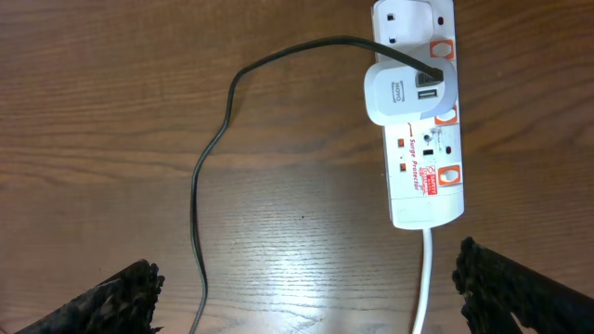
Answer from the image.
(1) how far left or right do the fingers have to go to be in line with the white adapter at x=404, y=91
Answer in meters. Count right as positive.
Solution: +0.082
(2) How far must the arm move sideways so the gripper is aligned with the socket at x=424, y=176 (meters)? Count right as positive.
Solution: +0.115
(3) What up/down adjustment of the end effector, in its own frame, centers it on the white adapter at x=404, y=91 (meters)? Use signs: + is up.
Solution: +0.028
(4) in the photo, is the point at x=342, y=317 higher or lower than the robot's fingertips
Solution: lower
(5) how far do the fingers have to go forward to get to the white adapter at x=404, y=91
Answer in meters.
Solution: 0.159
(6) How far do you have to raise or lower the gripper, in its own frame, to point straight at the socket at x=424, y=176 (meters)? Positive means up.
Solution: -0.049
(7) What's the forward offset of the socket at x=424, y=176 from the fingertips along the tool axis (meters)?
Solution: 0.168
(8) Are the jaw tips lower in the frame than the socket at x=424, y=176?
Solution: yes
